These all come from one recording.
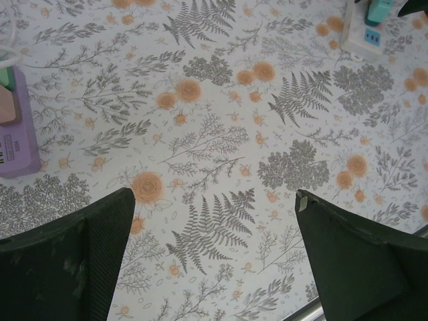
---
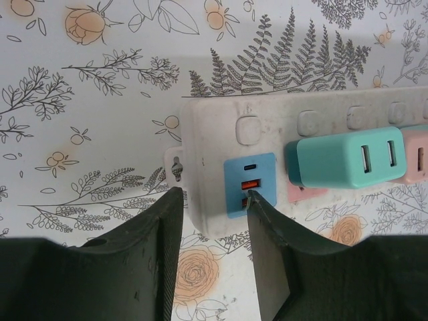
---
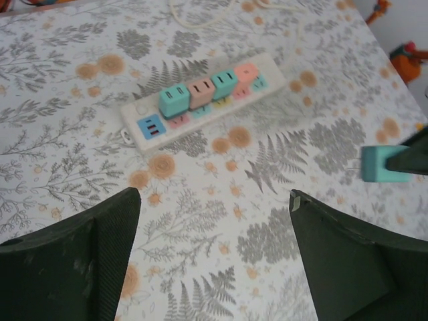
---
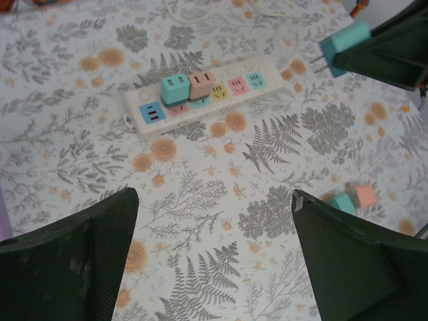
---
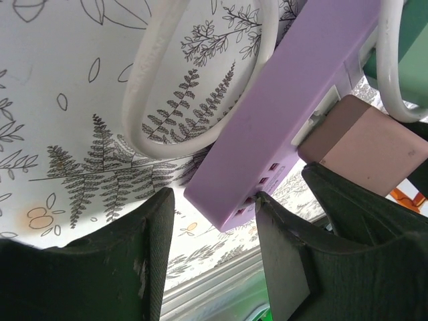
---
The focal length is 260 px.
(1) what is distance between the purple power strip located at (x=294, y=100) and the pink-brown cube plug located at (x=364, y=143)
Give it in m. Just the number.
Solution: 0.040
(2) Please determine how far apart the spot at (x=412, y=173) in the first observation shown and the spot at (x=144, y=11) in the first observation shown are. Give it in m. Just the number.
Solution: 0.575
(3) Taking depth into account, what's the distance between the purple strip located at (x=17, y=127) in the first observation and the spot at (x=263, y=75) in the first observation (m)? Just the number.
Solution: 0.389
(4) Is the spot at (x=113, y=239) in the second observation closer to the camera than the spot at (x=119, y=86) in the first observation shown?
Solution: Yep.
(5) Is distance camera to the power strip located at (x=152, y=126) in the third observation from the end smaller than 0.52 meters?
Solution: Yep.
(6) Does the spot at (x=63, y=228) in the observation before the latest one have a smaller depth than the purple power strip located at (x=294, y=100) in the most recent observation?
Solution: Yep.
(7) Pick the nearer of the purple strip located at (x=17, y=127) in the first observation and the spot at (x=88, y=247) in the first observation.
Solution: spot at (x=88, y=247) in the first observation
